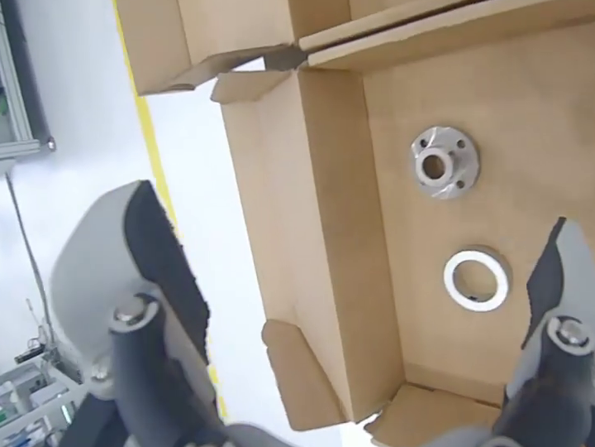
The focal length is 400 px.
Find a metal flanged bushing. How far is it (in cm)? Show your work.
Location: (443, 153)
Opposite edges: (440, 126), (451, 198)
Apparent span = sqrt((451 - 440)^2 + (198 - 126)^2) = 73 px
True span ≈ 5.5 cm
Distance = focal length * true span / apparent span = 400 * 5.5 / 73 = 30.1 cm
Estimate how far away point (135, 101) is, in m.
1.764
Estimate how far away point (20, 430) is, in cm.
283.3
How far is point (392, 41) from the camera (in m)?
0.242
